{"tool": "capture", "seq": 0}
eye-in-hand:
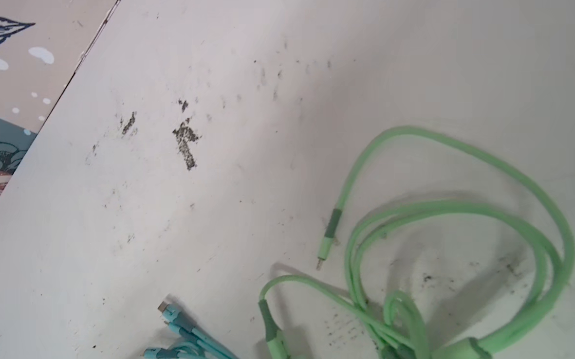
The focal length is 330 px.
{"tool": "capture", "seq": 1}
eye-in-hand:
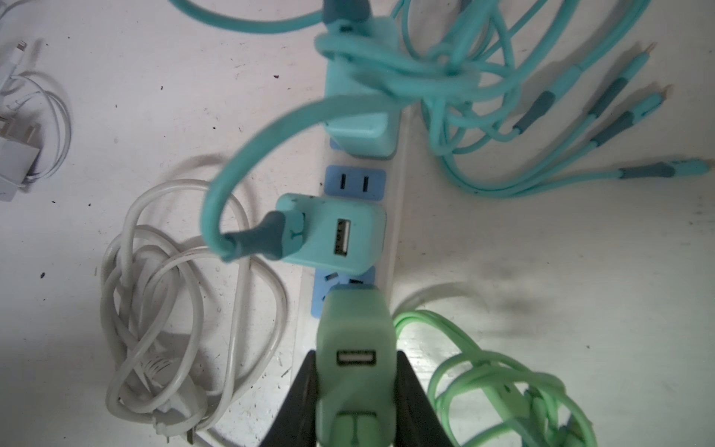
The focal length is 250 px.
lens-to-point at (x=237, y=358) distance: 7.3 in
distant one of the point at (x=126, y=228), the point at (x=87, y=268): The point at (x=87, y=268)
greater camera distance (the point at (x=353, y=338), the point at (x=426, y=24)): The point at (x=426, y=24)
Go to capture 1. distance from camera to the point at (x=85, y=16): 8.4 in
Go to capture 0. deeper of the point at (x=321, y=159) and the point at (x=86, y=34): The point at (x=86, y=34)
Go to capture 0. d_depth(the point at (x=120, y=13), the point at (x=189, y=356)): 6.3 in
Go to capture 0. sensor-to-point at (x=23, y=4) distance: 15.4 in
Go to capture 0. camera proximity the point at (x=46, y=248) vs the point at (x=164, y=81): The point at (x=164, y=81)
